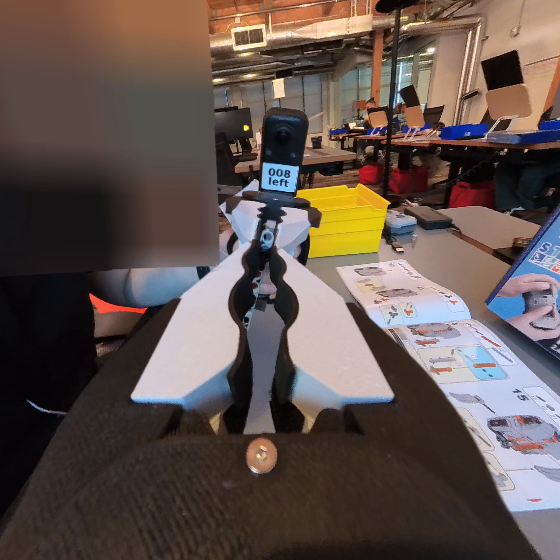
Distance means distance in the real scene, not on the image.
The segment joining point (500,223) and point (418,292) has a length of 0.411 meters.
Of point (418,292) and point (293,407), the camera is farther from point (418,292).
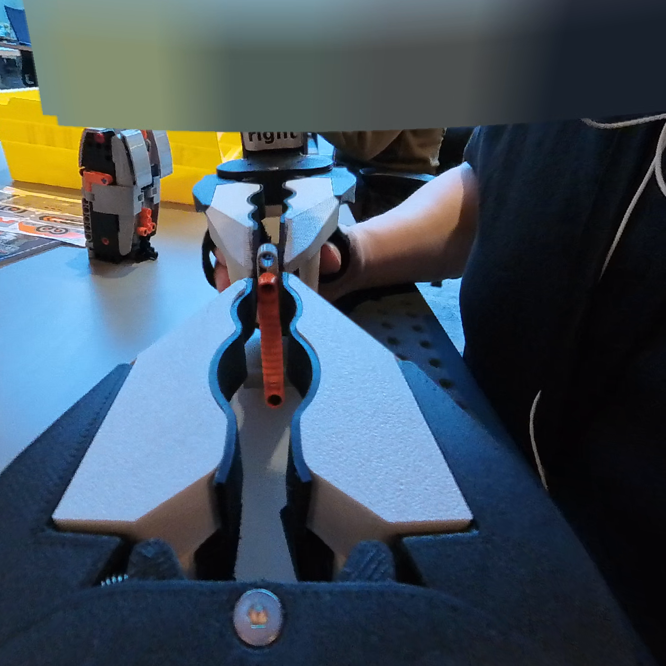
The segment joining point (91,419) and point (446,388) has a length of 0.229 meters.
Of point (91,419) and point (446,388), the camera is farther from point (446,388).
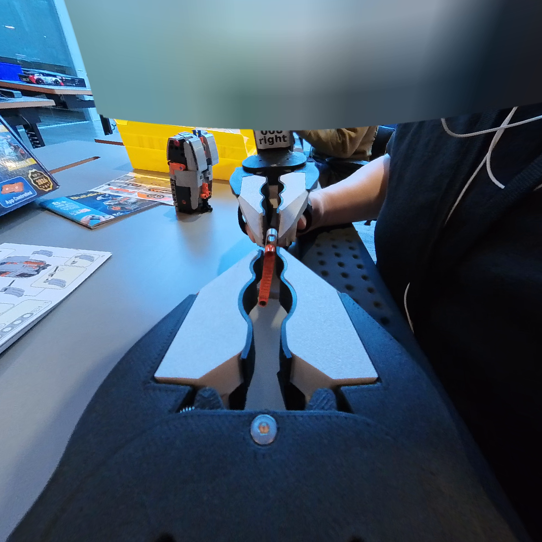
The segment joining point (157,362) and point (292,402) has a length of 0.128 meters.
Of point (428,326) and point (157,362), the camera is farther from point (428,326).
